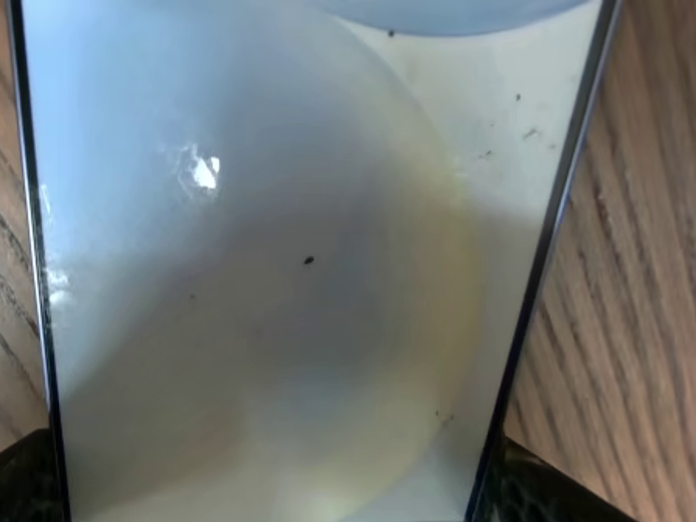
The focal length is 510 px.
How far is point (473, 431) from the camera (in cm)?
8.8
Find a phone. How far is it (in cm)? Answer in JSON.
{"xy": [299, 154], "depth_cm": 7.4}
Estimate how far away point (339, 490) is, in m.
0.089
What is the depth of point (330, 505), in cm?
9.0
